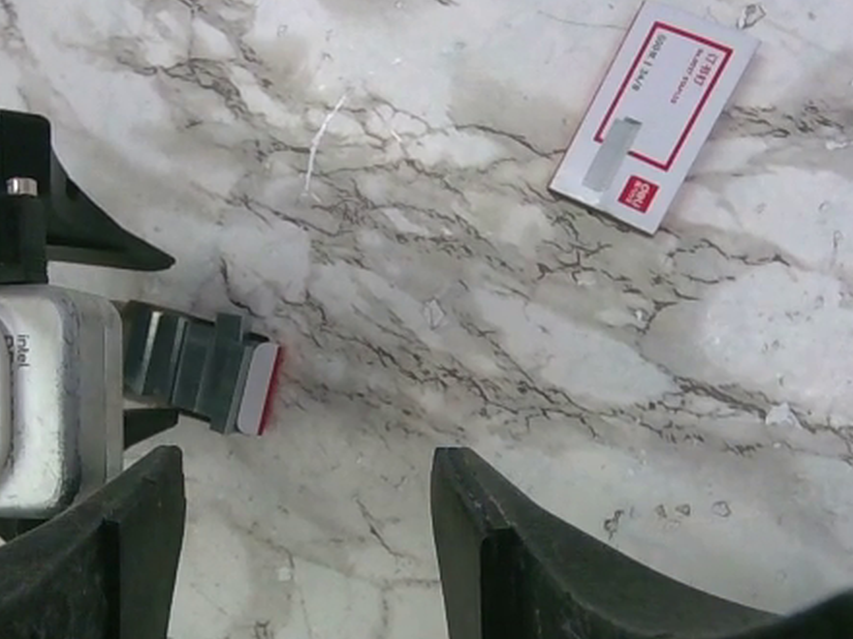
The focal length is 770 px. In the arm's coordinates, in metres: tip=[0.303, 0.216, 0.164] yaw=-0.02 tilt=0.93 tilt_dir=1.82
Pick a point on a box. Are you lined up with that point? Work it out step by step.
Box: pixel (646, 124)
Going straight down, the gripper lands at: (450, 412)
Offset right in the picture: about 0.069 m
Offset up in the picture: about 0.097 m
Picture right, in the arm's axes = (cos(yaw), sin(yaw)) = (cos(-0.02), sin(-0.02)) = (1.000, -0.020)
Picture up, in the arm's axes = (-sin(yaw), cos(yaw)) = (0.020, 1.000)
Move = offset right * picture right + offset up * picture up = 0.069 * (1.000, -0.020) + 0.097 * (0.020, 1.000) = (0.071, 0.096) m
New position = tip + move = (0.303, 0.216) + (0.071, 0.096) = (0.374, 0.312) m
Distance to move = sqrt(0.071^2 + 0.096^2) = 0.119 m
Lined up (within 0.02 m)? 0.119 >= 0.02, so no
